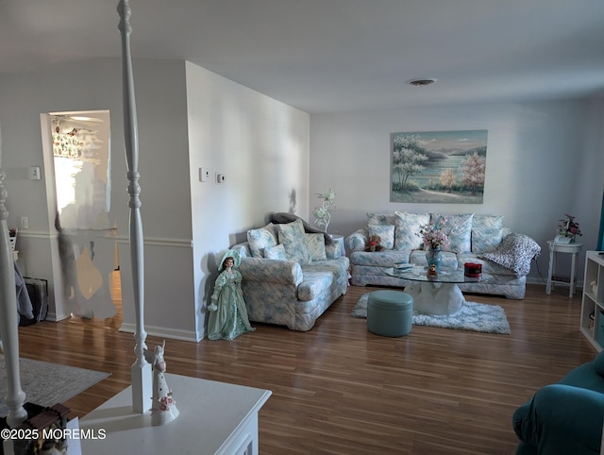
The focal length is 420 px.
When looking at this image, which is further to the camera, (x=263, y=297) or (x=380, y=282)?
(x=380, y=282)

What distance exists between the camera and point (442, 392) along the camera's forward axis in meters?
2.86

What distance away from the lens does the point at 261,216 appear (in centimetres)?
505

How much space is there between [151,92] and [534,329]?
13.6ft

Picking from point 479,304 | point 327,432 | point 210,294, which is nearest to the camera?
point 327,432

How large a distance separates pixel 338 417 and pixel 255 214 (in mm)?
2759

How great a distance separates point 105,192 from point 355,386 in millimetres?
2986

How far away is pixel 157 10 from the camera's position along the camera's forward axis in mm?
2416

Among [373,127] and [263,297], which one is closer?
[263,297]

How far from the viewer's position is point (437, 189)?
6078mm

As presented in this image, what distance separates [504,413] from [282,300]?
2068 mm

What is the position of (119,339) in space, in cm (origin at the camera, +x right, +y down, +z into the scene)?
(-168, 103, 385)

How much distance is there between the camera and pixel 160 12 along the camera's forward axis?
8.03 ft

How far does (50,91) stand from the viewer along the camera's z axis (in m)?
4.05

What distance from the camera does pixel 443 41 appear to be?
118 inches

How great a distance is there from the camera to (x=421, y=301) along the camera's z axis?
14.6 feet

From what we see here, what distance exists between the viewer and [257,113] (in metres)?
4.82

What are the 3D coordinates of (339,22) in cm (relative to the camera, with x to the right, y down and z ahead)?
(23, -128, 262)

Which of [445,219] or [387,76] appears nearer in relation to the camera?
[387,76]

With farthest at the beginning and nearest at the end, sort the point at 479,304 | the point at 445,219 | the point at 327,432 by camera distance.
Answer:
the point at 445,219, the point at 479,304, the point at 327,432

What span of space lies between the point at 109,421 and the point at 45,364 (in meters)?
2.48

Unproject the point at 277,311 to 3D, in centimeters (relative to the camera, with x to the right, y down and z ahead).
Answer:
(-23, 81, 404)

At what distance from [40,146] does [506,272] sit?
5.30m
